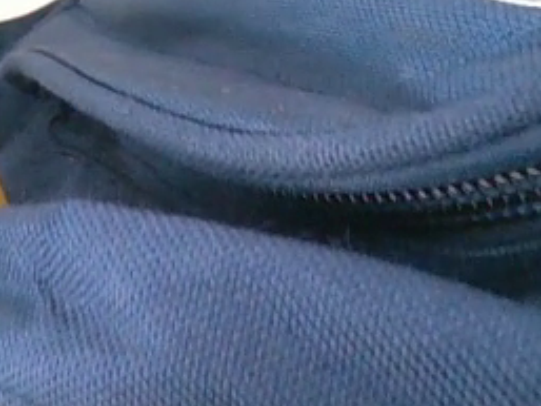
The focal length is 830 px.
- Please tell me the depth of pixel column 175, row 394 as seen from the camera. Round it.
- 8 centimetres
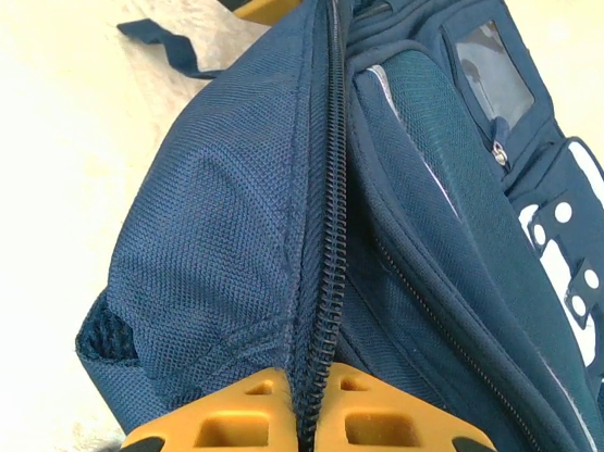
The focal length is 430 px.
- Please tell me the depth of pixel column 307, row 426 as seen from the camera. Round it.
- 7 centimetres
